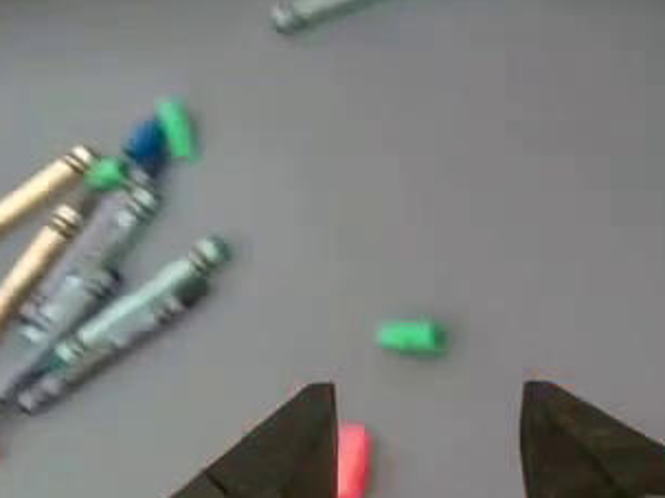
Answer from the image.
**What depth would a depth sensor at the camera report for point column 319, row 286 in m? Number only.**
0.265

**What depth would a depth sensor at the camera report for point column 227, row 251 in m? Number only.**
0.280

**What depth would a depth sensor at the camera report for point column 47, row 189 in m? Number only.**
0.315

